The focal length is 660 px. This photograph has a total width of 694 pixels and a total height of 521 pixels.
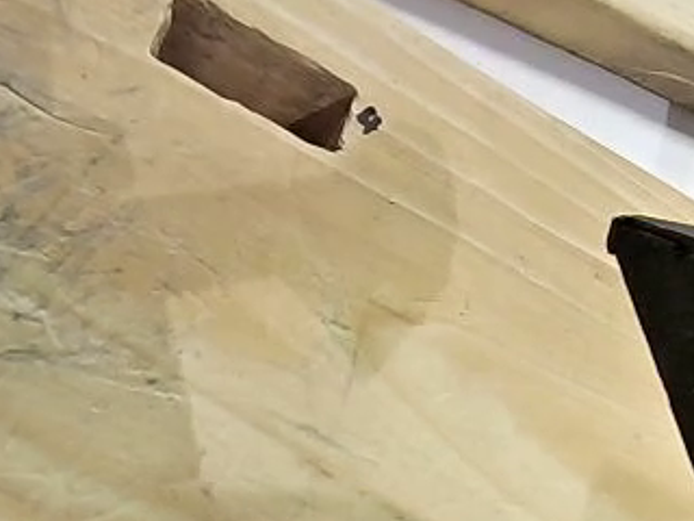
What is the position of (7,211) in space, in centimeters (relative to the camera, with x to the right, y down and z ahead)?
(-5.1, -0.7, 9.4)

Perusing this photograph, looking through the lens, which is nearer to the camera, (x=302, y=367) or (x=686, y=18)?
(x=302, y=367)

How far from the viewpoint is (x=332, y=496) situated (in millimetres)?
109

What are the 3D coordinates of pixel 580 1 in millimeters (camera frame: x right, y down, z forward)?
(55, -62, 159)

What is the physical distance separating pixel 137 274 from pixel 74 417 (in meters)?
0.023

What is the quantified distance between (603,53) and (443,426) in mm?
113

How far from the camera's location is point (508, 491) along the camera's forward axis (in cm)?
12.6

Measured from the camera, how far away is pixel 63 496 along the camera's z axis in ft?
0.303

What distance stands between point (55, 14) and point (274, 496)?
0.275 ft

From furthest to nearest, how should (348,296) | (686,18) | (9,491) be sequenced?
(686,18) > (348,296) > (9,491)

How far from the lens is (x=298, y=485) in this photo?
10.7cm

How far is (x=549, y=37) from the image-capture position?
0.173 meters

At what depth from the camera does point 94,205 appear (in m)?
0.100

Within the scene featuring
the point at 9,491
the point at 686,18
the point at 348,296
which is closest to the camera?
the point at 9,491

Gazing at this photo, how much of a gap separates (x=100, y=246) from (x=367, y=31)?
0.065 metres

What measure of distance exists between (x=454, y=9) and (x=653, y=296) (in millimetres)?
94

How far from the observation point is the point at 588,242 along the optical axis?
0.144 m

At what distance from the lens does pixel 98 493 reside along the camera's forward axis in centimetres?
9.4

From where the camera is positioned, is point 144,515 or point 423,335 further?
point 423,335

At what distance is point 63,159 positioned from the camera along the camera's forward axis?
98 millimetres

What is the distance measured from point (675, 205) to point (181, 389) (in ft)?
0.391

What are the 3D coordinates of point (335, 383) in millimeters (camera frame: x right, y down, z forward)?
(-2, 20, 114)

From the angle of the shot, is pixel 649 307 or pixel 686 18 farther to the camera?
pixel 686 18
